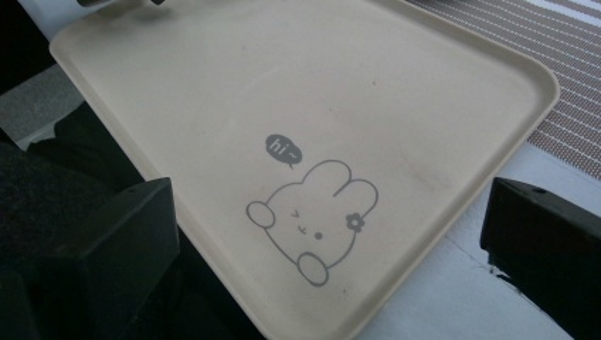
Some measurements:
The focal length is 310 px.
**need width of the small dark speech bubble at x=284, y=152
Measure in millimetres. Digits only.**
17

